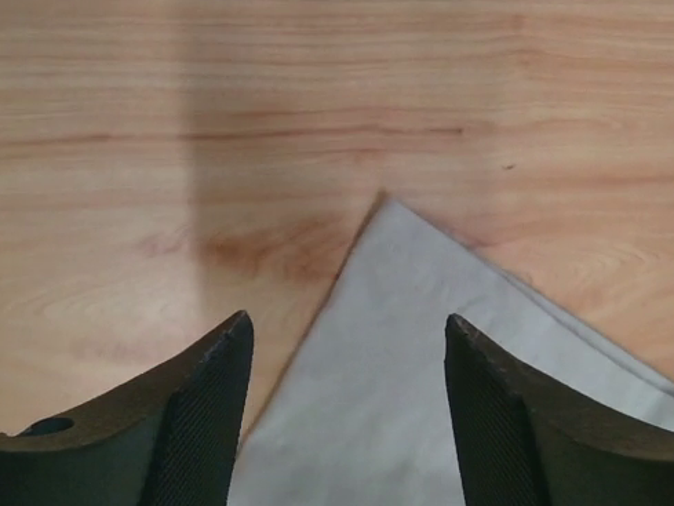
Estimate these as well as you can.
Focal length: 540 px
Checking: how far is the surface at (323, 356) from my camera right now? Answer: 8 inches
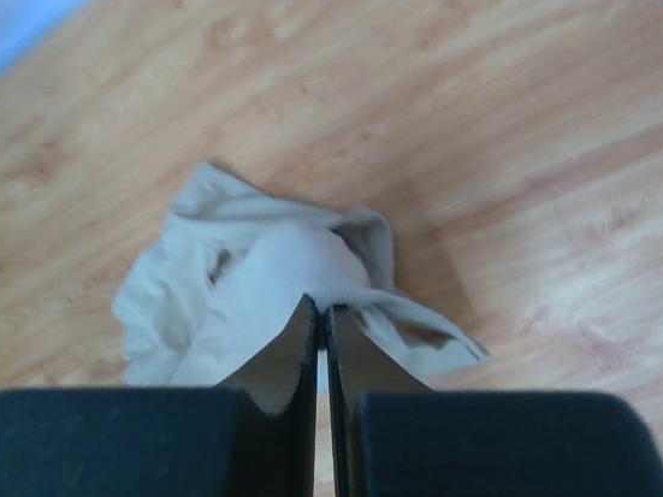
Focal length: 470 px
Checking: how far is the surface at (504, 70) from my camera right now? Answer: 16 inches
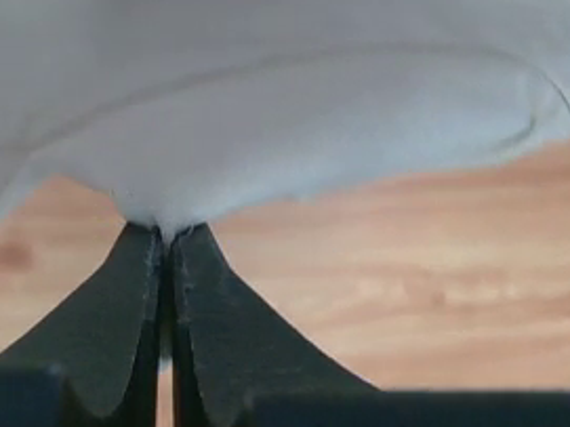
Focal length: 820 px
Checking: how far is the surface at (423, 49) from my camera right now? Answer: 13 inches
